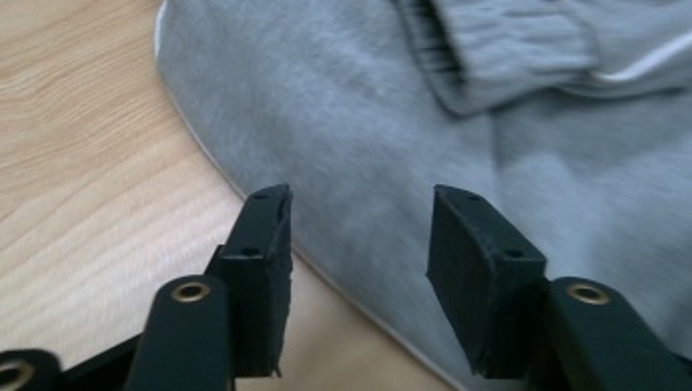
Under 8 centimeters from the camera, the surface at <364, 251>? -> no
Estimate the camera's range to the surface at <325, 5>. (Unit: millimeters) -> 182
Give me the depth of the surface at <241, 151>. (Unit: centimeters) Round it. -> 15
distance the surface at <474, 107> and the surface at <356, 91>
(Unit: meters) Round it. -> 0.04
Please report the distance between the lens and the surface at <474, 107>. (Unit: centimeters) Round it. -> 16
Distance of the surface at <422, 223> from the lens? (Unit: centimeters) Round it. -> 13
